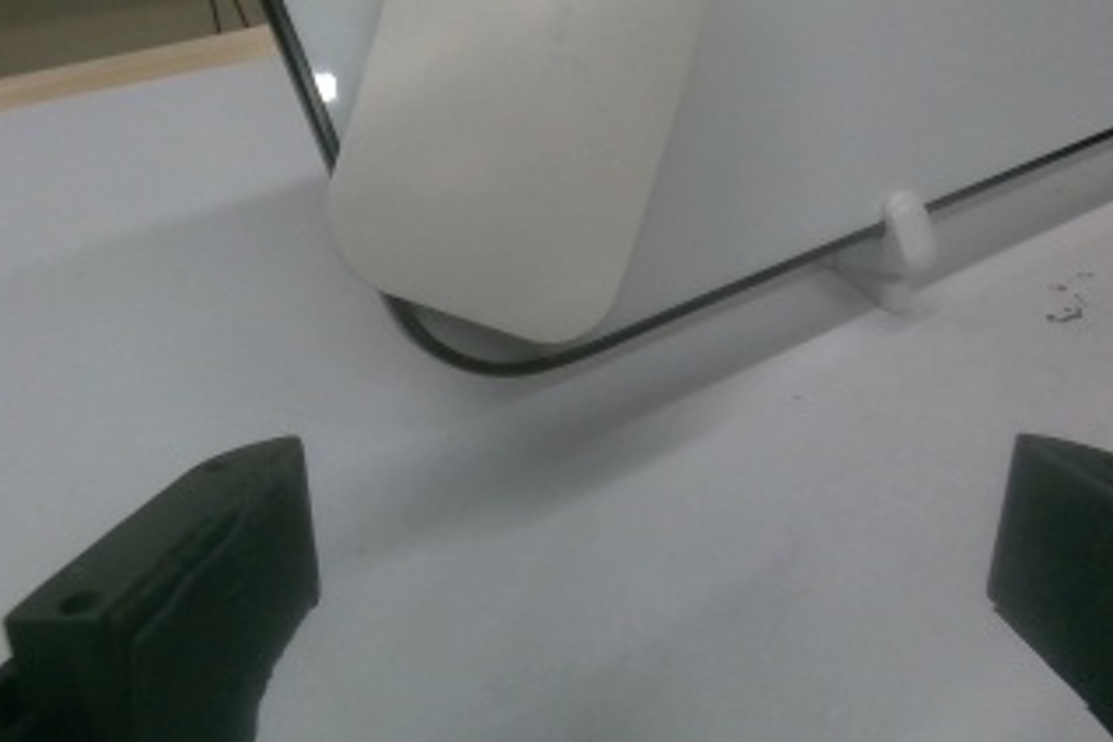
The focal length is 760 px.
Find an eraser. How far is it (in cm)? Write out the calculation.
Location: (519, 148)
Edge pixels: (358, 94), (652, 183)
Apparent span = √((652 − 358)² + (183 − 94)²) = 307 px
True span ≈ 6.0 cm
Distance from the camera = focal length × true span ÷ apparent span = 760 × 6.0 ÷ 307 = 14.9 cm
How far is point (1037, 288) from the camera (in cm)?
23.7
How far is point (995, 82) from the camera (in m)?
0.224
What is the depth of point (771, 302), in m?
0.234
